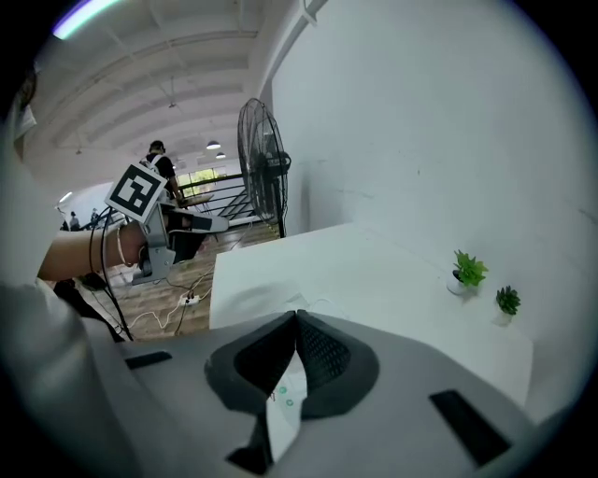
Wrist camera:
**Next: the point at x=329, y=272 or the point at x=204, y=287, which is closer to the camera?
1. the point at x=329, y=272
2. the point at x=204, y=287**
1. the point at x=329, y=272

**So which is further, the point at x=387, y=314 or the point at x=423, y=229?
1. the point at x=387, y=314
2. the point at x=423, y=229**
2. the point at x=423, y=229

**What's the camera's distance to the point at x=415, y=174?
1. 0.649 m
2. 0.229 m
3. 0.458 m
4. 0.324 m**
4. 0.324 m

